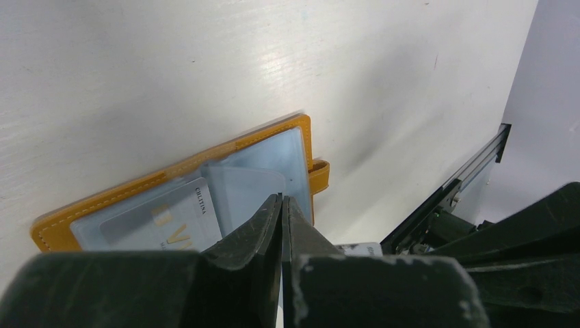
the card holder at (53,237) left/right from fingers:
10.1 centimeters to the left
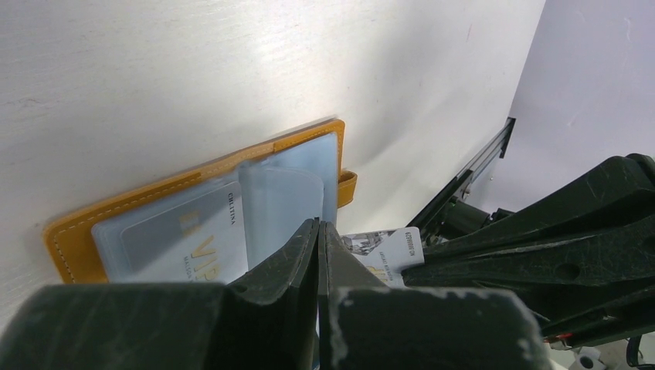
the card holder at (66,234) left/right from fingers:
8.7 centimeters to the left
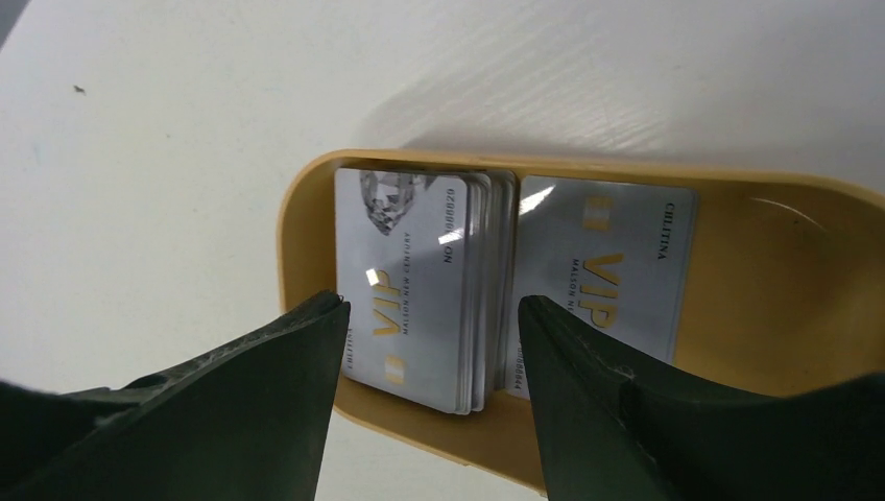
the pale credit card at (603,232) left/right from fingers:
5.6 centimeters to the right
